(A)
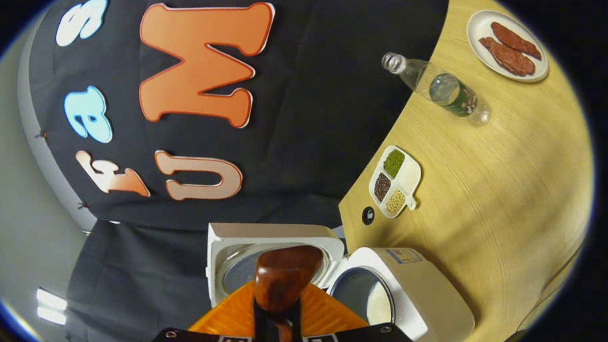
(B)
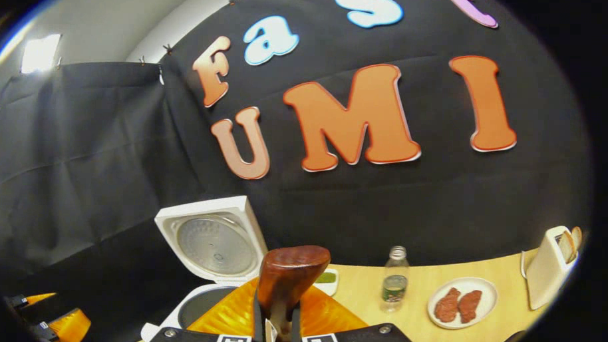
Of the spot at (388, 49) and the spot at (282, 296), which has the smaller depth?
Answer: the spot at (282, 296)
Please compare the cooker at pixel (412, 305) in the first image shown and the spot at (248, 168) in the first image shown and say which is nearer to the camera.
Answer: the cooker at pixel (412, 305) in the first image shown
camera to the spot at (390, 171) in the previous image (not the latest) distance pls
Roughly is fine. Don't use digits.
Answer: twenty-one inches
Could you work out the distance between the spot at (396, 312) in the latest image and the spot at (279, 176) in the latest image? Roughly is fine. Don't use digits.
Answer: twenty-four inches
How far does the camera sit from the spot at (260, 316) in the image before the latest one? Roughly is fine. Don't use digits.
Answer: three inches
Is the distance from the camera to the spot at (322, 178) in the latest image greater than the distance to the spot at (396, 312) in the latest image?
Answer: yes
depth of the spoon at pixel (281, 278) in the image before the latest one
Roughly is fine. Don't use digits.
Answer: three inches
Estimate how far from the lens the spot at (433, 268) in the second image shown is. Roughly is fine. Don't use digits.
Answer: twenty-one inches
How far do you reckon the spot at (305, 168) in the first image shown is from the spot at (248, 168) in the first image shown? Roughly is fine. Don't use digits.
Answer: eight inches
